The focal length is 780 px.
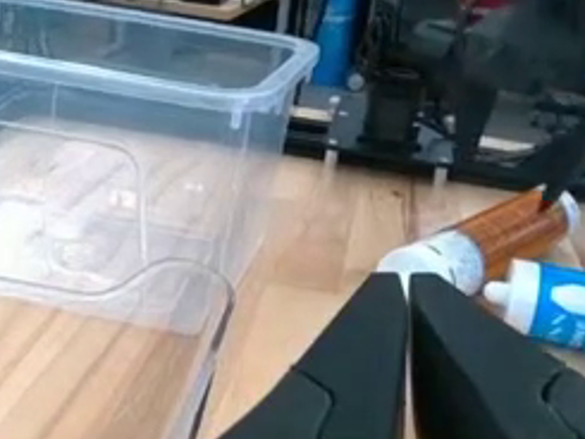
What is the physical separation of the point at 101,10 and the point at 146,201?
7.97 inches

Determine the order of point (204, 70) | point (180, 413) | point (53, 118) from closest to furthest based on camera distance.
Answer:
point (180, 413), point (53, 118), point (204, 70)

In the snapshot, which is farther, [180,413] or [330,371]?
[180,413]

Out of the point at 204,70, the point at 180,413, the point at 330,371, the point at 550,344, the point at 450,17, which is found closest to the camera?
the point at 330,371

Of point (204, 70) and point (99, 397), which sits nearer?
point (99, 397)

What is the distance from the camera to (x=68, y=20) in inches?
22.79

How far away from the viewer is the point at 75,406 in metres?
0.38

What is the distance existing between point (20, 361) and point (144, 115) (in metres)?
0.14

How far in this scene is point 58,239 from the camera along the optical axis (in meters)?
0.47

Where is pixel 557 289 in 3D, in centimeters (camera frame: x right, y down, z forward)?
(17.0, 4.5, 48.7)

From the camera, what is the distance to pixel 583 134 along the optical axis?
0.47m

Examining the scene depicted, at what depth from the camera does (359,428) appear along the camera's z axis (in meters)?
0.06

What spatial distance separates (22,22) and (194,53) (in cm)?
13.1

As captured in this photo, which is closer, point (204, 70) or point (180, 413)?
point (180, 413)

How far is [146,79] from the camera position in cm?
40.4

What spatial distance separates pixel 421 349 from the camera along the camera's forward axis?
0.09 metres

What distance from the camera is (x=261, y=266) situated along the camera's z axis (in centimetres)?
54.3

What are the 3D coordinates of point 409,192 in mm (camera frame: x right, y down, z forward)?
(110, -26, 716)

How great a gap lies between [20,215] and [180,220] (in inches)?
3.83

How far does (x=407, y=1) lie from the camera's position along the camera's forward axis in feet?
2.24

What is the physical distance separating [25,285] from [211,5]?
63.71 inches

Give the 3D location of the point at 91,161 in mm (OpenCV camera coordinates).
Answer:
(-112, -33, 442)

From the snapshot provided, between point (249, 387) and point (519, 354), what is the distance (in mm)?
346
